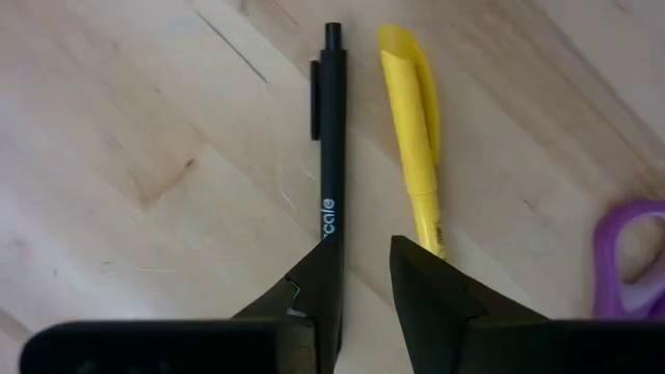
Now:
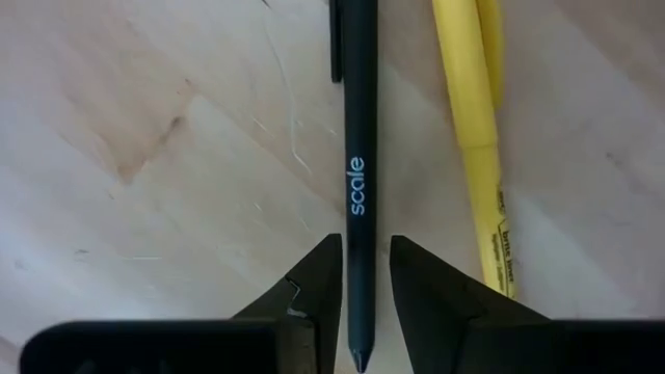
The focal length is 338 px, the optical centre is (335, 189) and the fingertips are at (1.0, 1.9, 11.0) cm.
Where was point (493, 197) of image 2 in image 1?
[433, 232]
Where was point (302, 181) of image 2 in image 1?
[287, 213]
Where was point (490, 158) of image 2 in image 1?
[432, 202]
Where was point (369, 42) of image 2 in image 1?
[338, 112]
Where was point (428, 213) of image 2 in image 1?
[382, 246]
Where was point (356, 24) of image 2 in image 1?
[329, 99]
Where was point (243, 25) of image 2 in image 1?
[244, 94]
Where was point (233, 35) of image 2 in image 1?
[236, 101]
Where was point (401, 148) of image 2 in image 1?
[363, 193]
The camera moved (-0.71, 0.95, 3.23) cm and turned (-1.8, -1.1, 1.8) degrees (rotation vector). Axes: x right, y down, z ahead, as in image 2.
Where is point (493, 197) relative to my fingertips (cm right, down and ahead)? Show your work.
In image 1: (433, 232)
Lens distortion: small
Without the rotation = (433, 232) rotated by (1.8, 1.1, -1.8) degrees = (441, 218)
Parallax in x = 441 − 493 = -52 px
Pixels from centre = 441 − 335 = 106 px
Depth = (focal length × move right − pixels from centre × move ahead) / parallax = (338 × (-0.71) − 106 × 3.23) / (-52) = (-239.98 − 342.38) / (-52) = -582.36 / (-52) = 11.2 cm
Right of the camera = (x − centre x) × depth / focal length = (493 − 335) × 11.2 / 338 = 5.2 cm
Down from the camera = (y − centre y) × depth / focal length = (197 − 189) × 11.2 / 338 = 0.3 cm
From the fingertips = (right, down, depth) − fingertips = (5.2, 0.3, 11.2) − (1.0, 1.9, 11.0) = (4.2, -1.6, 0.2) cm
Would closing now pinch that exact spot? maybe
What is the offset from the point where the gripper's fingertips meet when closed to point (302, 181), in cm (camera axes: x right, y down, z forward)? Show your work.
In image 1: (287, 213)
Lens distortion: small
Without the rotation = (287, 213) rotated by (1.8, 1.1, -1.8) degrees = (294, 204)
Parallax in y = 204 − 181 = 23 px
Pixels from centre = 204 − 189 = 15 px
Depth = (focal length × move down − pixels from centre × move ahead) / parallax = (338 × 0.95 − 15 × 3.23) / 23 = (321.1 − 48.45) / 23 = 272.65 / 23 = 11.9 cm
Right of the camera = (x − centre x) × depth / focal length = (302 − 335) × 11.9 / 338 = -1.2 cm
Down from the camera = (y − centre y) × depth / focal length = (181 − 189) × 11.9 / 338 = -0.3 cm
From the fingertips = (right, down, depth) − fingertips = (-1.2, -0.3, 11.9) − (1.0, 1.9, 11.0) = (-2.2, -2.2, 0.9) cm
Would closing now pinch that exact spot? no
